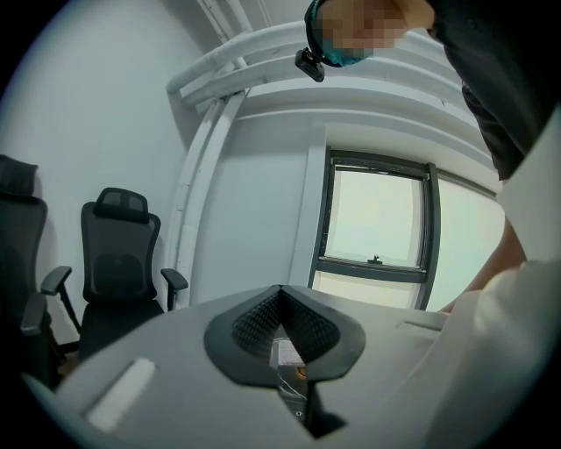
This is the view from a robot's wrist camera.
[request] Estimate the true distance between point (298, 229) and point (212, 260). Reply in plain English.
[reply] The estimated distance from point (212, 260) to point (298, 229) is 63.0 centimeters.
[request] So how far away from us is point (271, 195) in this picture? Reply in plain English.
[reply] The distance from the camera to point (271, 195) is 77.5 centimeters.
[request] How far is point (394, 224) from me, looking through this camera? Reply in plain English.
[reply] The camera's distance to point (394, 224) comes out to 83.5 centimeters.
